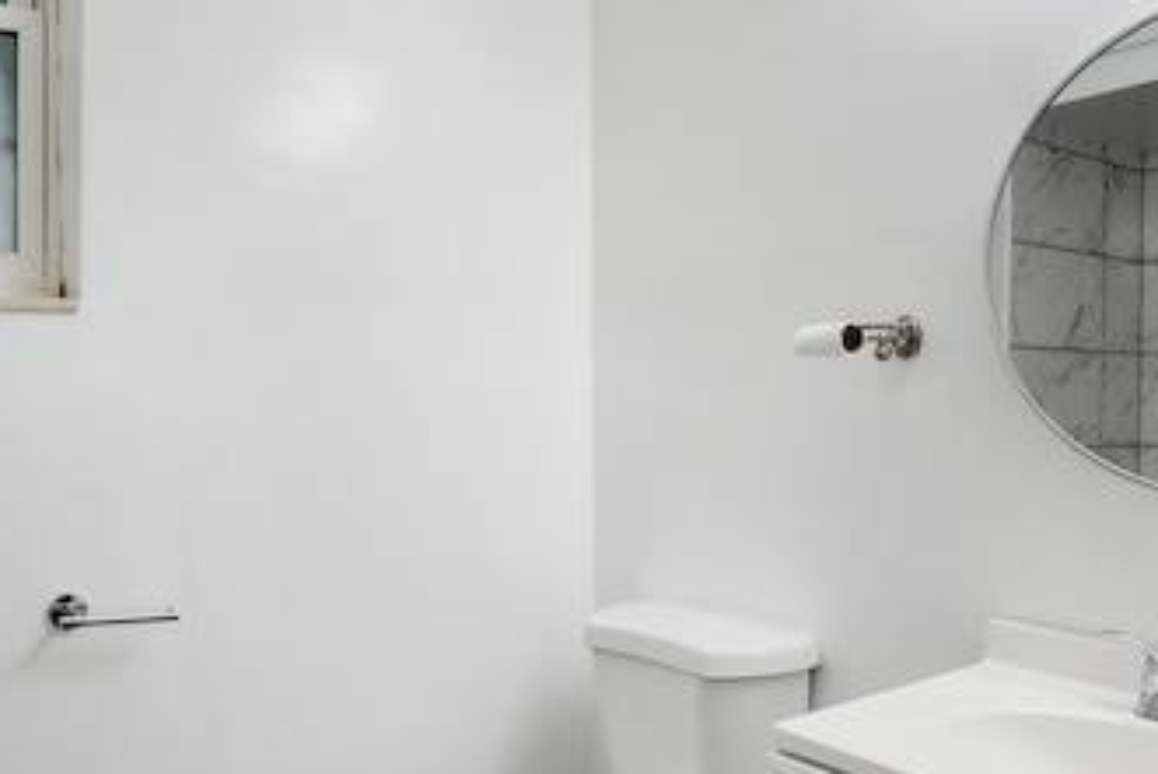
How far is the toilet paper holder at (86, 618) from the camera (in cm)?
164.1
